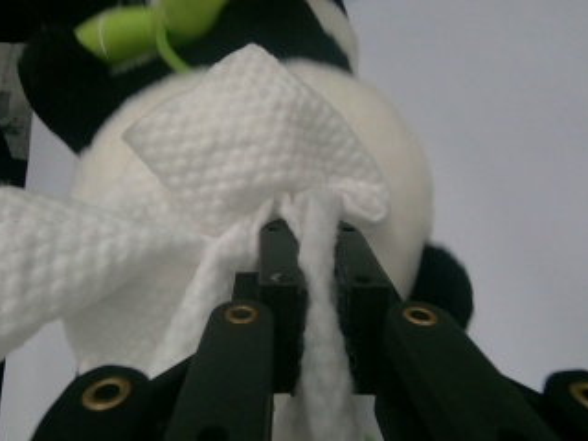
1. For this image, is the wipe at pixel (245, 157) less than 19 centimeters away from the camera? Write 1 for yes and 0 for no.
1
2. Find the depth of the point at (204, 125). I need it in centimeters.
Approximately 9.6 centimeters
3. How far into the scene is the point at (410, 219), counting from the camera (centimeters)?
Approximately 11.6 centimeters
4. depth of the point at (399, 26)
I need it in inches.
Approximately 13.5 inches
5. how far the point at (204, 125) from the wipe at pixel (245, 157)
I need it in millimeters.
Approximately 12 millimeters
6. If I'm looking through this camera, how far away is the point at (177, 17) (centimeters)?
Approximately 14.7 centimeters
